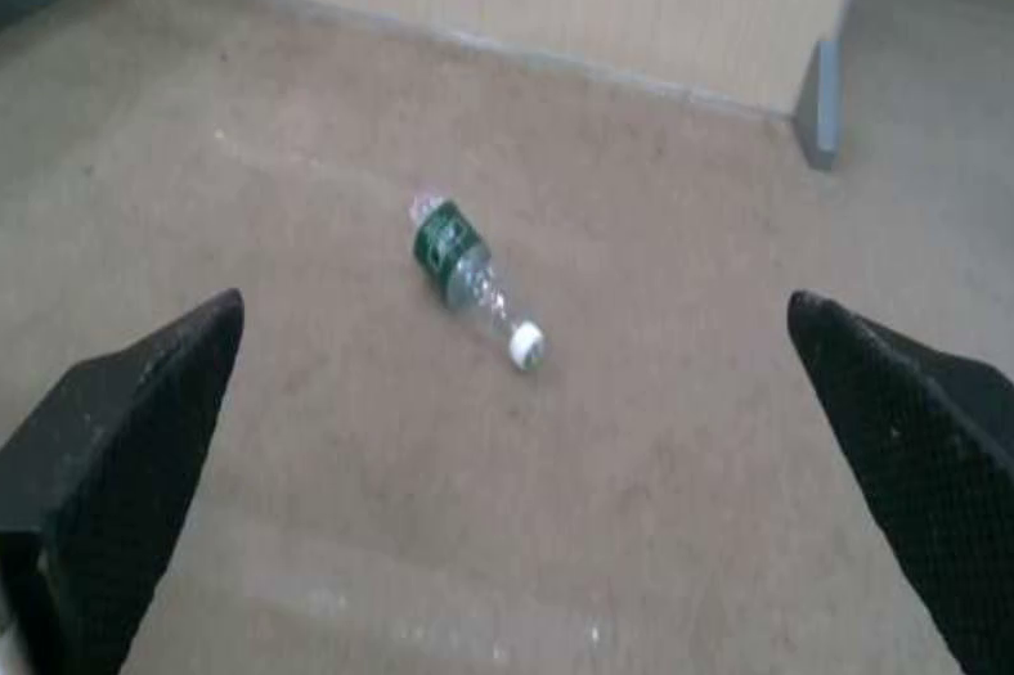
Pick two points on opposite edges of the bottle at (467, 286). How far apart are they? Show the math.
Physical span: about 5.3 cm
Opposite edges: (444, 302), (494, 270)
Apparent span = sqrt((494 - 444)^2 + (302 - 270)^2) = 59 px
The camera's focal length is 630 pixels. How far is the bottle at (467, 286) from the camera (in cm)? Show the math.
Distance = focal length * physical span / apparent span = 630 * 5.3 / 59 = 56.6 cm
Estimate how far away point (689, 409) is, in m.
0.567
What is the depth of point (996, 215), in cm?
95.3
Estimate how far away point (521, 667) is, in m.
0.390
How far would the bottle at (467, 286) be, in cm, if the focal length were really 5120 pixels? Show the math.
Distance = focal length * physical span / apparent span = 5120 * 5.3 / 59 = 459.9 cm
